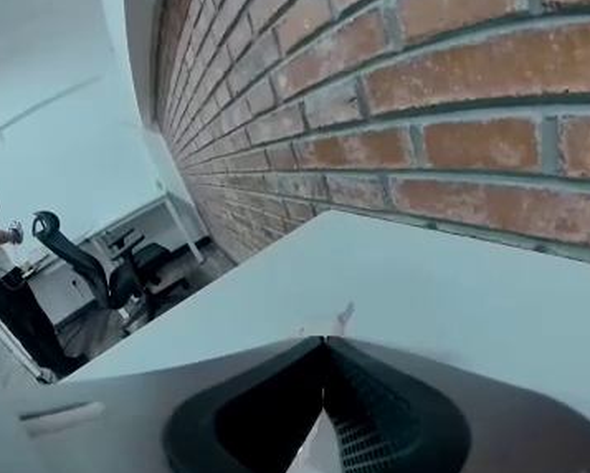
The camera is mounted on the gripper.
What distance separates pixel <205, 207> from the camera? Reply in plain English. The z-distance from the camera to pixel <205, 207> is 177.1 centimetres.
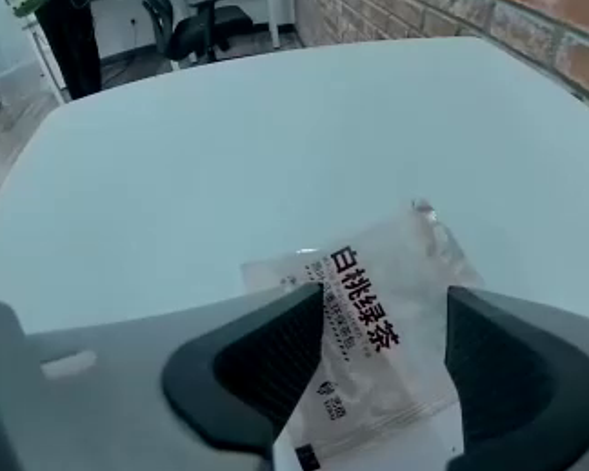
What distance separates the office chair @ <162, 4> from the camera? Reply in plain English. The z-distance from the camera to the office chair @ <162, 4> is 117.3 centimetres.
